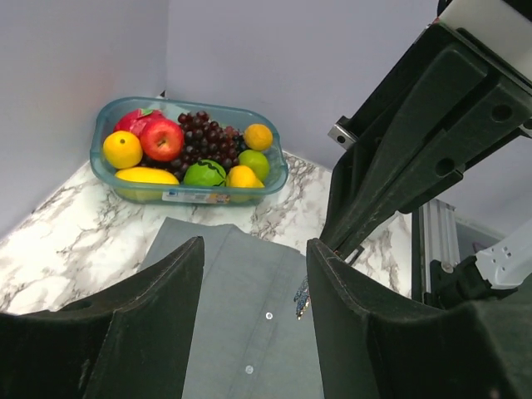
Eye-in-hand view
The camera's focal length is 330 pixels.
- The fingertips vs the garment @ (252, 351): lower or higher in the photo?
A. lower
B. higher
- B
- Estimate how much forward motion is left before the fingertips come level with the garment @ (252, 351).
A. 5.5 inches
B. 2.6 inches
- B
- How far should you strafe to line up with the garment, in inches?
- 0.7 inches to the left
